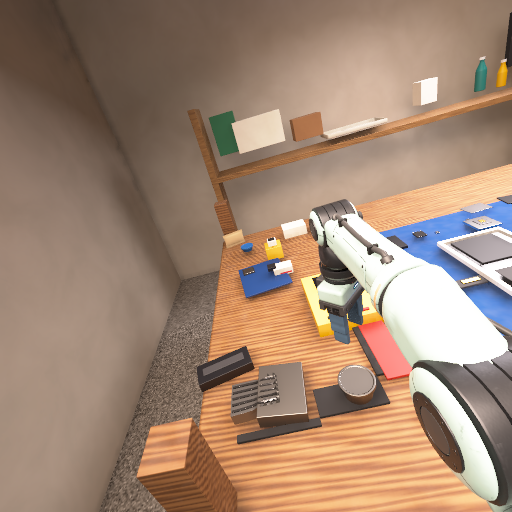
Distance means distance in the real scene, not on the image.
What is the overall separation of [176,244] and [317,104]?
76.18 inches

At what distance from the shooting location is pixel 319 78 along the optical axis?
2396 millimetres

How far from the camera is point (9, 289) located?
47.10 inches

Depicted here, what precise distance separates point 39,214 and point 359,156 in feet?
8.443

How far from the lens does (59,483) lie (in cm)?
119.2

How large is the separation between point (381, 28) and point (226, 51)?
126.5cm

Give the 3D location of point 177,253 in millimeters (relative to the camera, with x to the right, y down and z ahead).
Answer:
(-860, -27, 3071)

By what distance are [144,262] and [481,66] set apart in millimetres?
3030

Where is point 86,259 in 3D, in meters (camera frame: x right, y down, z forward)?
(-1.044, 0.022, 1.726)

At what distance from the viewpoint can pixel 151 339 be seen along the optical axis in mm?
2239

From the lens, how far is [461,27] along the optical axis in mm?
2285

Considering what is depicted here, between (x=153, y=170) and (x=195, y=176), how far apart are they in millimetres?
395

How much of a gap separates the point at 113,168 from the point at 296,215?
1752 millimetres

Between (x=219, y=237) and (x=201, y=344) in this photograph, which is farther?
(x=219, y=237)

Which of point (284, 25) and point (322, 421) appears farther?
point (284, 25)

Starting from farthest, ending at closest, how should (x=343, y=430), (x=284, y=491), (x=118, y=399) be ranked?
(x=118, y=399) > (x=343, y=430) > (x=284, y=491)

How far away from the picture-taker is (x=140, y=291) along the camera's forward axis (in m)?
2.264

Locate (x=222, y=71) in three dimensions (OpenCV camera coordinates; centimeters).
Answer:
(-28.0, -154.0, 233.8)

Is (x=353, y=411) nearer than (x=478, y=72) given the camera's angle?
Yes

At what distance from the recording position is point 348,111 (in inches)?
99.29

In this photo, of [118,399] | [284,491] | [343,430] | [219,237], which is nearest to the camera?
[284,491]

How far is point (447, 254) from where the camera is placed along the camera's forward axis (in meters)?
1.143

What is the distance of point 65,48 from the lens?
210.3 centimetres
